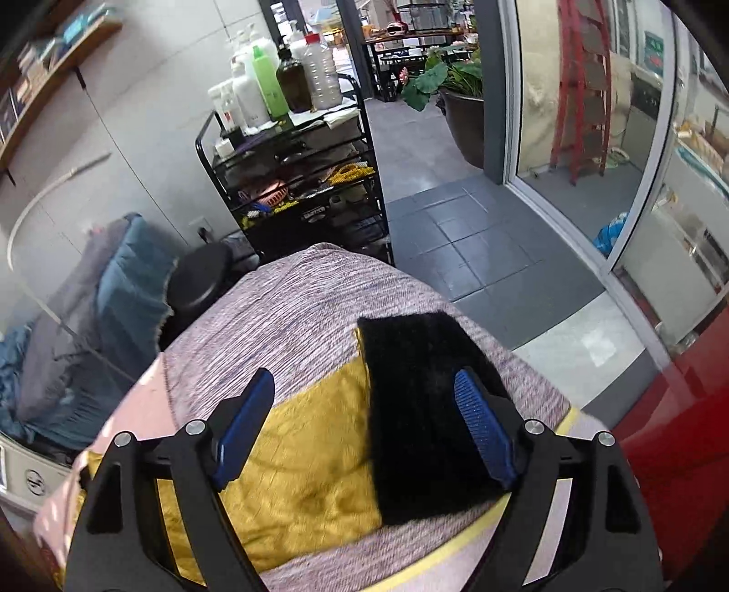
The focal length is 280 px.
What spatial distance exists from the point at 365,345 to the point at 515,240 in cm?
126.4

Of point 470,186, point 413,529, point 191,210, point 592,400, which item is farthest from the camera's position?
point 470,186

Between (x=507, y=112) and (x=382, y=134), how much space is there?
138.3 centimetres

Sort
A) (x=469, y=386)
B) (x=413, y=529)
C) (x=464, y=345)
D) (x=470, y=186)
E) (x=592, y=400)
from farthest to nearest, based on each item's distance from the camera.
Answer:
(x=470, y=186), (x=592, y=400), (x=464, y=345), (x=413, y=529), (x=469, y=386)

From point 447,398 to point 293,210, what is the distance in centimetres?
53.6

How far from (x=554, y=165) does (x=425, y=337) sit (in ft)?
6.271

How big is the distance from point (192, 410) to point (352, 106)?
0.631 meters

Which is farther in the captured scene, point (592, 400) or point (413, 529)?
point (592, 400)

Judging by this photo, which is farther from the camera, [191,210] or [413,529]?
[191,210]

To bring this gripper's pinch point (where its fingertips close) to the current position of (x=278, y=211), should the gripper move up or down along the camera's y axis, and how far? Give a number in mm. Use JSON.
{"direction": "up", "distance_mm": 236}

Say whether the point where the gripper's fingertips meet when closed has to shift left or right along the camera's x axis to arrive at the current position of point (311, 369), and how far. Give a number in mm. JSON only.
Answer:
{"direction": "left", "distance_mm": 50}

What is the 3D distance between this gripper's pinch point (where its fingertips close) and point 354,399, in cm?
12.5

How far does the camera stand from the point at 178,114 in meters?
0.736

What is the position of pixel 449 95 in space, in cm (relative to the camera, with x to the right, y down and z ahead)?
(58.6, -137.1, 144.2)

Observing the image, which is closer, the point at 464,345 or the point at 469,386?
the point at 469,386

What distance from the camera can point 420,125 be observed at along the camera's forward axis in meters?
2.244

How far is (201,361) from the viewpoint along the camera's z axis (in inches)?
13.35

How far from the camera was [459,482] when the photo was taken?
17.9 centimetres

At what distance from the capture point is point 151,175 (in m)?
0.864

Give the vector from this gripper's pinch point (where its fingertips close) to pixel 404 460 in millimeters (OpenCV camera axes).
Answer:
(33, 91, 68)

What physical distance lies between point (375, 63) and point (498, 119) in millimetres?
2492

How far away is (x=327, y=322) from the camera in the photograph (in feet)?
0.965

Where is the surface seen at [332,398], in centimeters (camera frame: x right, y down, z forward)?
(-2.7, 9.0, 24.6)

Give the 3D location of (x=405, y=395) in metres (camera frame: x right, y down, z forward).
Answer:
(0.037, 0.080, 0.228)

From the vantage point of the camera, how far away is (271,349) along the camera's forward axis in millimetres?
295

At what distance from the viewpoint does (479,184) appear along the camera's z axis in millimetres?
1529

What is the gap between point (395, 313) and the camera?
11.88 inches
